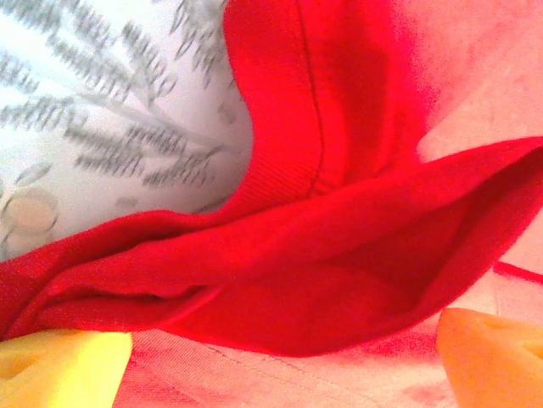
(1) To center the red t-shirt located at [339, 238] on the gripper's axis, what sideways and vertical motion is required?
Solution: In the gripper frame, pointing the fingers straight at the red t-shirt located at [339, 238] calls for a shift of 1.7 centimeters to the right and 2.1 centimeters up.
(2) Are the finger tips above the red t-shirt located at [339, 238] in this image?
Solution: No.
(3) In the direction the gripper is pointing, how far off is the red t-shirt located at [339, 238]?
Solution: The red t-shirt located at [339, 238] is 1.4 centimeters ahead.
